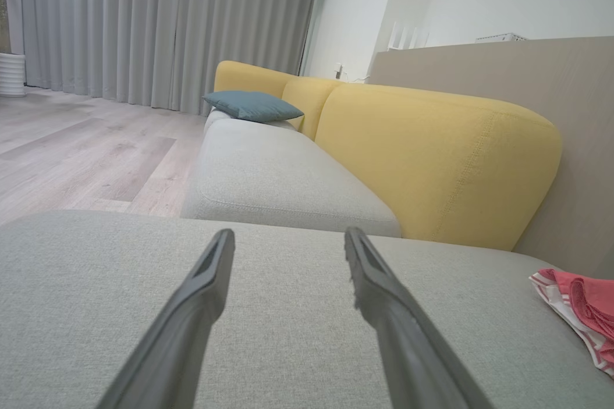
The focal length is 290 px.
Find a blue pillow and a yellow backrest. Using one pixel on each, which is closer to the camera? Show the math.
Blue pillow: pixel (257, 107), depth ≈ 165.9 cm
Yellow backrest: pixel (454, 155), depth ≈ 67.7 cm
Compare the depths: 67.7 < 165.9
Closer to the camera: yellow backrest
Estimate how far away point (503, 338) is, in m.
0.325
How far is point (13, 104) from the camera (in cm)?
226.2
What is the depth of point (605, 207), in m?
0.611
